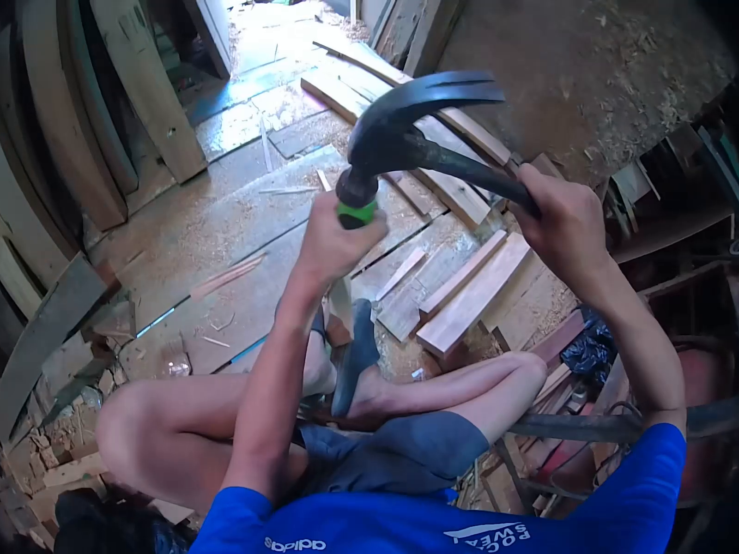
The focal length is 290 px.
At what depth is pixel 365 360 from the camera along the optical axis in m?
0.56

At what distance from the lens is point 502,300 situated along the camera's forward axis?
2.416ft

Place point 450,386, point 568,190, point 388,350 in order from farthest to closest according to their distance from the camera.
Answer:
point 388,350 → point 450,386 → point 568,190

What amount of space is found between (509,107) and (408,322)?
0.79 metres

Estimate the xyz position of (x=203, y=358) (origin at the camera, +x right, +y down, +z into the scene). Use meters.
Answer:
(-0.377, 0.188, 0.550)

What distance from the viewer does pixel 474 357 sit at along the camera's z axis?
2.382ft

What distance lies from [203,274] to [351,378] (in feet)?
1.38

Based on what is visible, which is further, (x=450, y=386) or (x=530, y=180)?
(x=450, y=386)

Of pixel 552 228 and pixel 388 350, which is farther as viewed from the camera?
pixel 388 350

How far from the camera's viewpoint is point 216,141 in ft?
2.23

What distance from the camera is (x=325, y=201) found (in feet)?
0.80

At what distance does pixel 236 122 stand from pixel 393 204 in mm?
545

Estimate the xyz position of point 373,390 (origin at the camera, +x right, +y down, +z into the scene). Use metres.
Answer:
(0.011, 0.234, 0.553)

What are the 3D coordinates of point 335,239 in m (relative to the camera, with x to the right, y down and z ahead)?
(-0.030, -0.033, 0.246)

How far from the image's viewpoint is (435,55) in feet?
2.54

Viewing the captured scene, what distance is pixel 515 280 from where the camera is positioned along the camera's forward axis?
753 mm

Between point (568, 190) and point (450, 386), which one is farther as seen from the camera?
point (450, 386)

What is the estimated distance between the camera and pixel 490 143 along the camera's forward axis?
0.80 metres

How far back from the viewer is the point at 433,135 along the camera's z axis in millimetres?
801

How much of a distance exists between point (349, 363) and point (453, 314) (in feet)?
0.92

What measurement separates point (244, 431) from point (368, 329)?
344 millimetres

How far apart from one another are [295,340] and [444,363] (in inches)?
18.97

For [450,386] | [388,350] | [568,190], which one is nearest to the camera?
[568,190]
